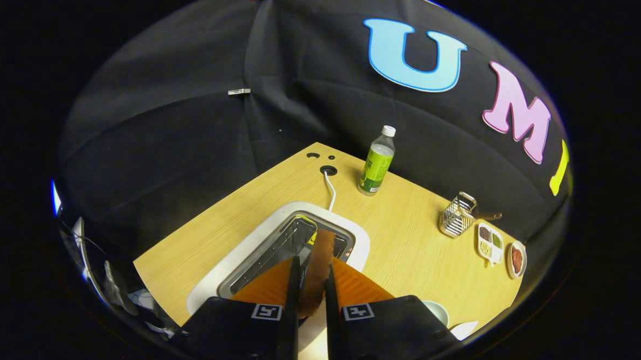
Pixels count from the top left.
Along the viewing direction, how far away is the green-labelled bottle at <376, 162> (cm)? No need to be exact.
Estimated at 43 cm.
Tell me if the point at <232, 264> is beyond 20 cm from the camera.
No
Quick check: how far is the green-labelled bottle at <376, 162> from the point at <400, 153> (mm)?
Somewhere around 229 mm.
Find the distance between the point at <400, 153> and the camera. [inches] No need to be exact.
Maybe 23 in.
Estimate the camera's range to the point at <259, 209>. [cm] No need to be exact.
The camera is 41 cm from the point at <259, 209>.
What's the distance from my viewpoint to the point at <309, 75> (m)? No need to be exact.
0.58 m from the camera.
